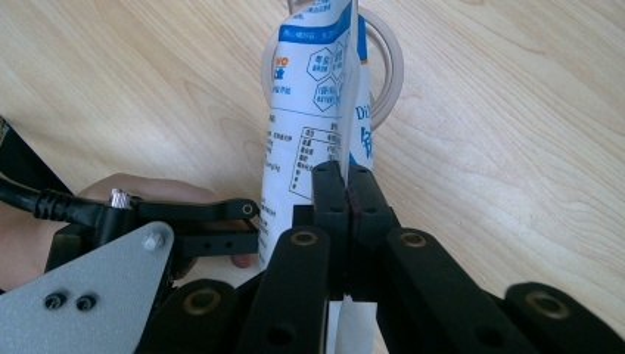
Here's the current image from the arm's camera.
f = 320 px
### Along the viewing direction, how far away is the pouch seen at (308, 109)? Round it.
5 in

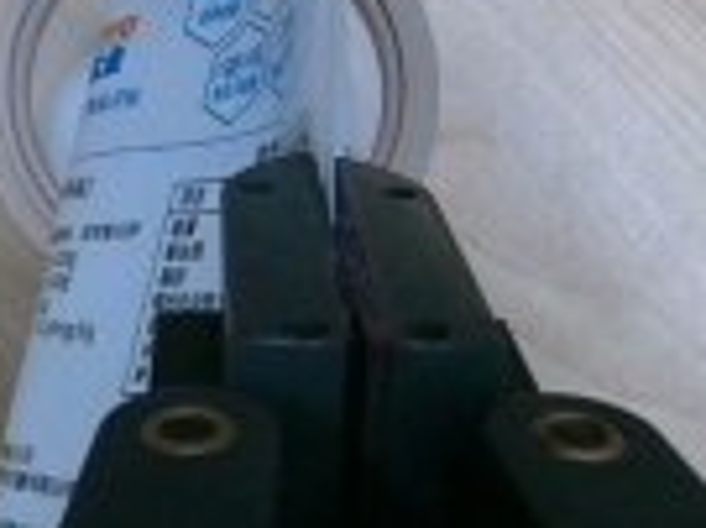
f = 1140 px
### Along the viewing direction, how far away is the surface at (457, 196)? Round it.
11 in

